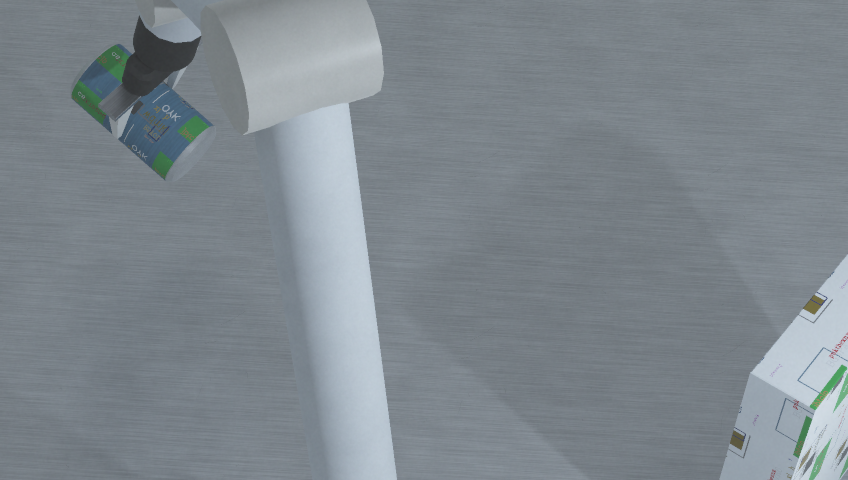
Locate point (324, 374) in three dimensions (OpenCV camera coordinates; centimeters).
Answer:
(-6.5, 8.8, 105.6)

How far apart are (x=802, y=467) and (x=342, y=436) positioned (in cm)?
35.6

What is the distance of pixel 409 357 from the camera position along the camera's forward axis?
1490 mm

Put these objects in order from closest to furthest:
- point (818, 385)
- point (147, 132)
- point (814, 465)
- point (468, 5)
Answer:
point (818, 385) → point (814, 465) → point (147, 132) → point (468, 5)

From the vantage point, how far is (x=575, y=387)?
1472 millimetres

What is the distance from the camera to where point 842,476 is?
141.3 cm

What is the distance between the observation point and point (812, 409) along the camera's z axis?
3.688 feet

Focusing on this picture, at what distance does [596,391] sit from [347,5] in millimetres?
637

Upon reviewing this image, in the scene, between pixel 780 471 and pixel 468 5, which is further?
pixel 468 5

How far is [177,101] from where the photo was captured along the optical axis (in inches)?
56.68

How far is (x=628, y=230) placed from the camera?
1.604m

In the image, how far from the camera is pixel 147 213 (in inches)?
63.08

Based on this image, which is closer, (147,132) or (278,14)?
(278,14)

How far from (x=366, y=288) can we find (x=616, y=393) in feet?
1.612

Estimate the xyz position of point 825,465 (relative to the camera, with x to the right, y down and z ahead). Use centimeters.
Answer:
(32.1, 18.0, 129.4)

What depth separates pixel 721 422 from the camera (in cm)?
145.0

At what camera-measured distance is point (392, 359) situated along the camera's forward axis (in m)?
1.488

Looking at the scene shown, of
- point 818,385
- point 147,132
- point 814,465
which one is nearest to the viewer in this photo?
point 818,385

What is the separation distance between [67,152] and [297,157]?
753mm

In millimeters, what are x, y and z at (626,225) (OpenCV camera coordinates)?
(201, -14, 1609)

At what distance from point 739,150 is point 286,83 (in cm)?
86.6

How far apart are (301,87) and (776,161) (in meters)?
0.867

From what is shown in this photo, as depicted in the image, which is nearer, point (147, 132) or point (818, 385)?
point (818, 385)
